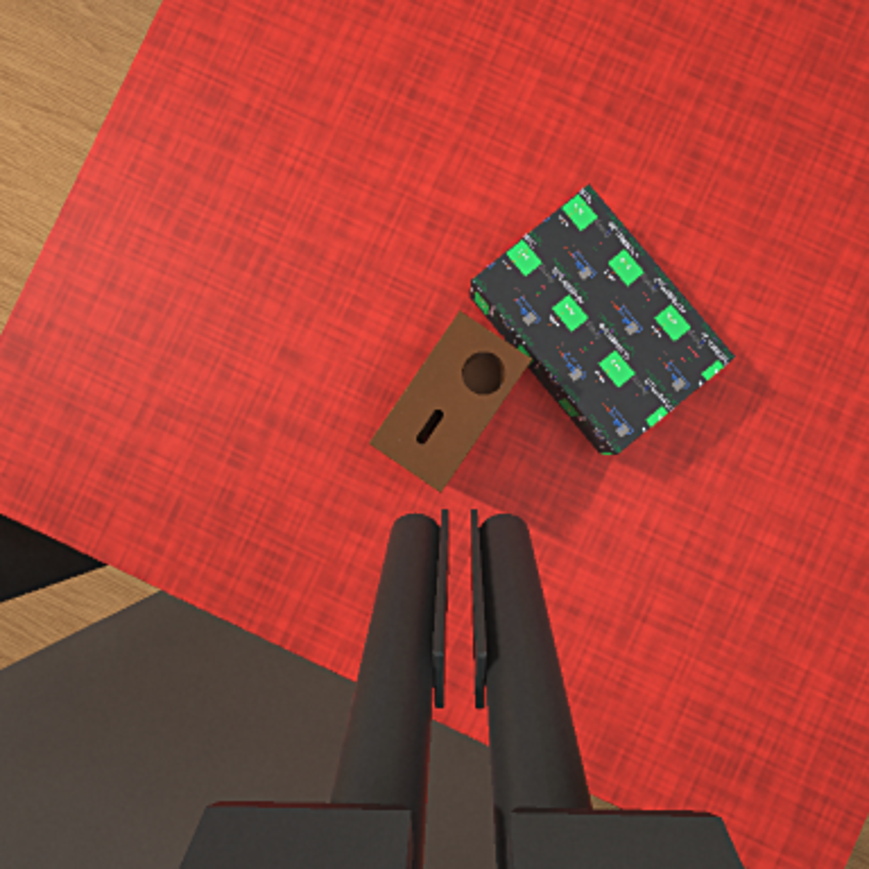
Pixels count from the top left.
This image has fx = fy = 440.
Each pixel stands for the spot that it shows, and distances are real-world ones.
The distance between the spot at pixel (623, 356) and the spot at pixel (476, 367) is 0.107m.
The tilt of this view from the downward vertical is 3 degrees.
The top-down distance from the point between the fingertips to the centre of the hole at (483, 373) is 0.071m.
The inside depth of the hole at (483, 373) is 0.024m.
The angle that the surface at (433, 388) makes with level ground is 0 degrees.
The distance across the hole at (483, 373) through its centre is 0.029m.
